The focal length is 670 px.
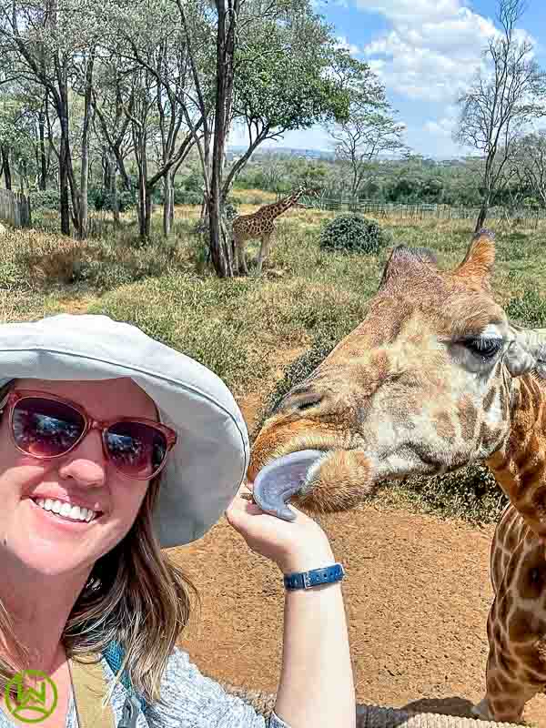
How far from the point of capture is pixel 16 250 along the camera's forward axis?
15.0 m

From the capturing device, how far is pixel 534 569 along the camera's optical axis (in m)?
2.56

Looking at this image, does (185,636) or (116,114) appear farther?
(116,114)

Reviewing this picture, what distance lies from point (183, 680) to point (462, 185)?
5471 centimetres

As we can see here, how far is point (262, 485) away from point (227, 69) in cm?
1246

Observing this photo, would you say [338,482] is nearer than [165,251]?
Yes

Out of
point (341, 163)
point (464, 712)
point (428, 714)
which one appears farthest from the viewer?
point (341, 163)

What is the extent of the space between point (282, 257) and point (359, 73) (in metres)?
6.77

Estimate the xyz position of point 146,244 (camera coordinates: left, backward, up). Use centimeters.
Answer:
(332, -1738, 313)

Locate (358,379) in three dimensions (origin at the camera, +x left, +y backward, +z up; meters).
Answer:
(-0.26, -2.01, -0.05)

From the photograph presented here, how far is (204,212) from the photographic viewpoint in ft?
82.8

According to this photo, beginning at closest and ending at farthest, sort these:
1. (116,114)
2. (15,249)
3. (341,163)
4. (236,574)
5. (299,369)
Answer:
(236,574)
(299,369)
(15,249)
(116,114)
(341,163)

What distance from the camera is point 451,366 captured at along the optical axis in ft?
6.86

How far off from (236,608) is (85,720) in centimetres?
310

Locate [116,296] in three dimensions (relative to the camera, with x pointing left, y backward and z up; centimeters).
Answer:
(261, -1108, 113)

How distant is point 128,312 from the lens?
9719 mm

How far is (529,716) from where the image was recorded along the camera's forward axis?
3529 mm

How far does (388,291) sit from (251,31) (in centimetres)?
1466

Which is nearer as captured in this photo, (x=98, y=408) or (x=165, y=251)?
(x=98, y=408)

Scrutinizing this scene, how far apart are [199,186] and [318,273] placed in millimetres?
35037

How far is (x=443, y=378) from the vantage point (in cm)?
208

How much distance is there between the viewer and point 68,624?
1.52m

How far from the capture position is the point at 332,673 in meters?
1.40
